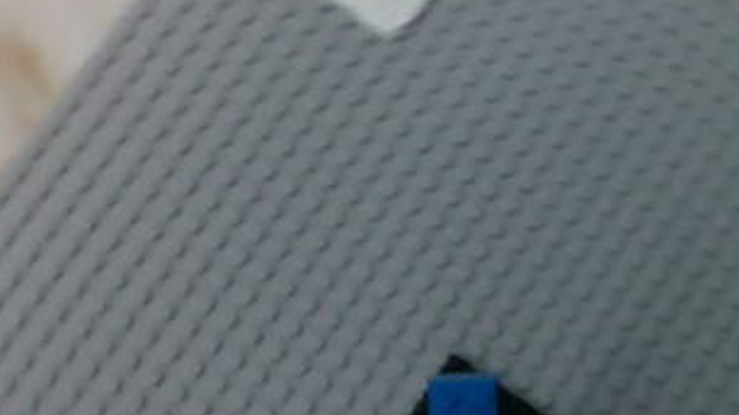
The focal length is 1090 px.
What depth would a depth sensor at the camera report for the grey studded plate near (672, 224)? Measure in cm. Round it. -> 32cm
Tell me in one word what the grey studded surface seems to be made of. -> plastic
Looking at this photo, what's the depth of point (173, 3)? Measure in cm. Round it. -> 32cm
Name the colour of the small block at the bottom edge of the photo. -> blue
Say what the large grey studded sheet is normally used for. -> building with toy bricks on it
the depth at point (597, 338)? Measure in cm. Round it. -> 32cm
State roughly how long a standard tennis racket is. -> A standard adult tennis racket is about 69 centimetres (27 inches) long.
